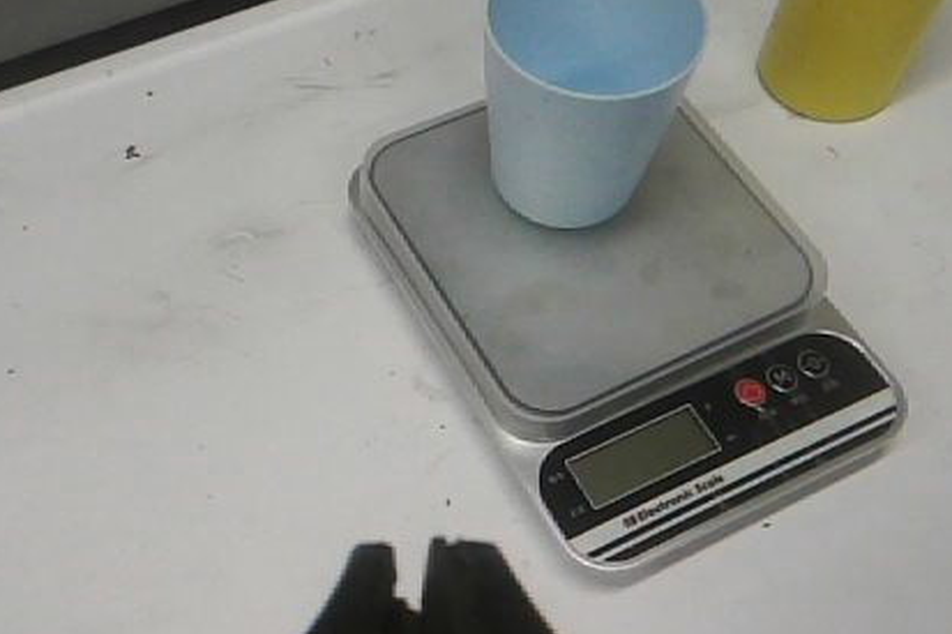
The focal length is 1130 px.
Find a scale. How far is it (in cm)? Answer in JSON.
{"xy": [662, 367], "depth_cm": 40.8}
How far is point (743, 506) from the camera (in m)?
0.398
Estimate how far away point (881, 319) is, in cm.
46.5
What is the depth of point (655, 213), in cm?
44.3
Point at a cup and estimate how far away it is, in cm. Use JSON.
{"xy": [595, 26], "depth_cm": 41.7}
